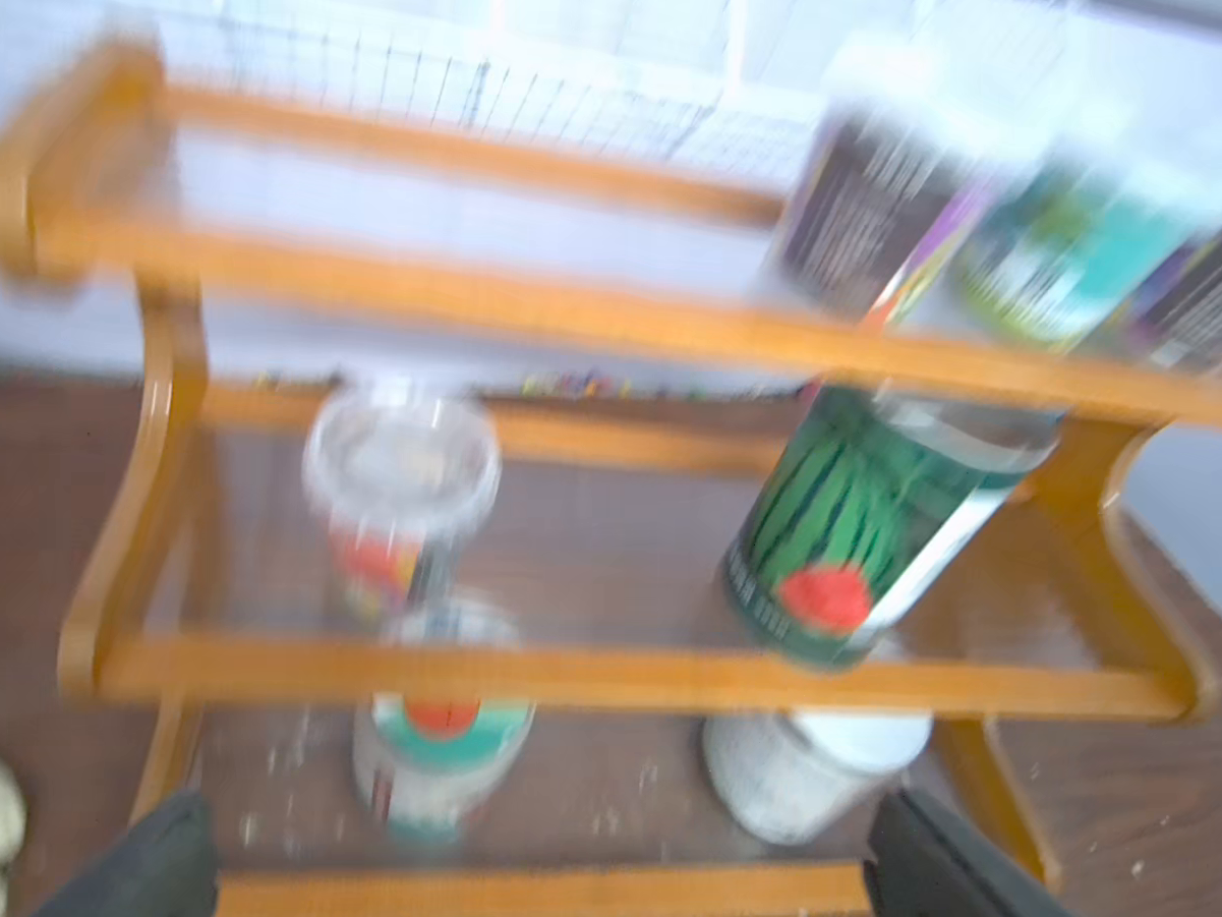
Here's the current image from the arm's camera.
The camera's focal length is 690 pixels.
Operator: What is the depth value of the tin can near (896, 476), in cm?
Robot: 23.1
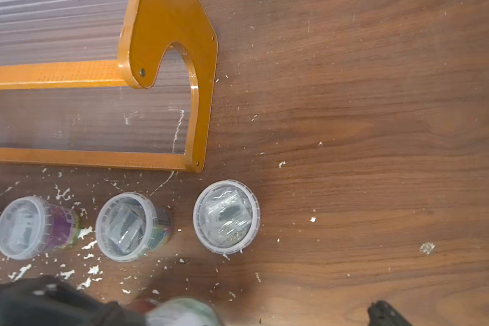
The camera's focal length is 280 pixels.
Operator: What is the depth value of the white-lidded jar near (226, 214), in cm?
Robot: 28.5
